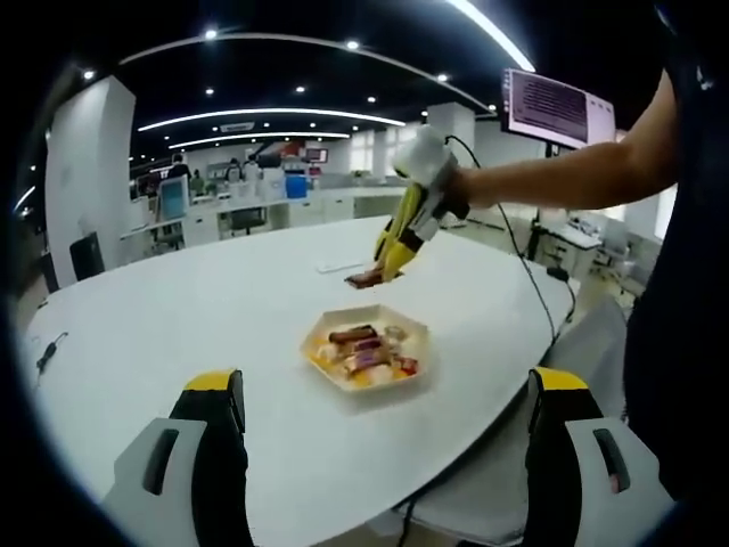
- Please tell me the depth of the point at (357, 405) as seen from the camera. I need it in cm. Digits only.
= 29.8
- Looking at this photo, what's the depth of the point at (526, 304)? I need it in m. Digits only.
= 0.559
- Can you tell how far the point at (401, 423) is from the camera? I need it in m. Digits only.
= 0.272
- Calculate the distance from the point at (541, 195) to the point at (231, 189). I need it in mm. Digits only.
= 2598
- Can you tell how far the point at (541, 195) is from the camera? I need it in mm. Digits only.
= 270
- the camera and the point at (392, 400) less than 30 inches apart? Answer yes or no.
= yes
